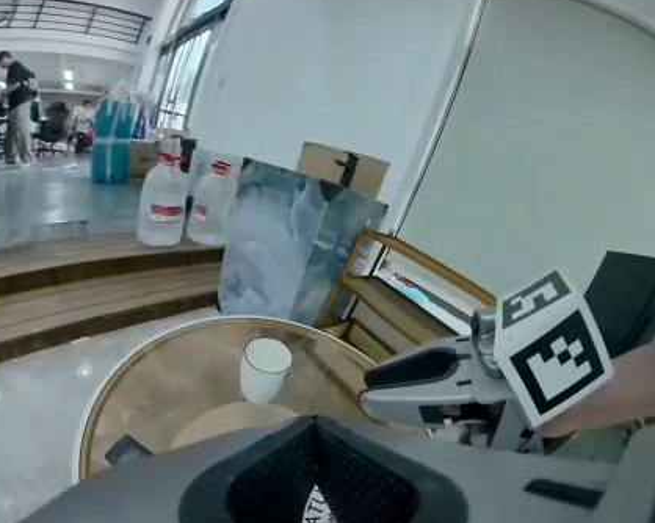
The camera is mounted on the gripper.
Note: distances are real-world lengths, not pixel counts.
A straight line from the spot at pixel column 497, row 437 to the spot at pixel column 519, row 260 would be 124.2 cm long.
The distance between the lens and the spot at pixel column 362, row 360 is 54.8 cm.
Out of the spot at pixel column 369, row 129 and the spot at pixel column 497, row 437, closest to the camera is the spot at pixel column 497, row 437.
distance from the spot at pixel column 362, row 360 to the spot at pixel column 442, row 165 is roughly 113.9 cm
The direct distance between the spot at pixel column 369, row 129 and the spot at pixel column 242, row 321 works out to 118.5 cm.
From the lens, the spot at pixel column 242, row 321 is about 51.9 cm away.
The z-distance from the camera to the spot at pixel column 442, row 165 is 120.1 cm.
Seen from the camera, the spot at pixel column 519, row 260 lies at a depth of 102.4 cm.
